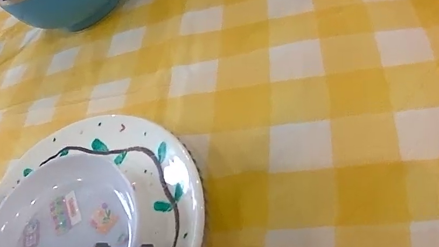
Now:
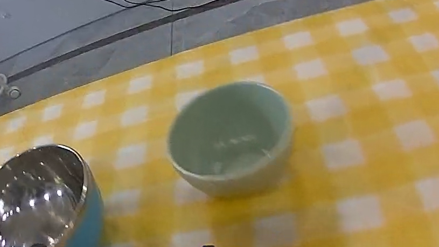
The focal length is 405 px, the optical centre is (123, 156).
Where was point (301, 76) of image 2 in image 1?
out of view
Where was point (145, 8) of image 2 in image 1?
out of view
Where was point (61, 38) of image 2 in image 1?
out of view
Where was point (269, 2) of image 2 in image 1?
out of view
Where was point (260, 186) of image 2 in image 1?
out of view
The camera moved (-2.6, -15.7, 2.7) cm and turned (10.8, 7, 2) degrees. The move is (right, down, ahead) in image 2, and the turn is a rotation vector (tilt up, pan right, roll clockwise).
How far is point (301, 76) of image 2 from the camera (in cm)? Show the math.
In image 1: out of view, so can't triangulate
Depth by eye ≈ 36.4 cm
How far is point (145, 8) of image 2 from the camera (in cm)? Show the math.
In image 1: out of view, so can't triangulate
Depth by eye ≈ 159.4 cm
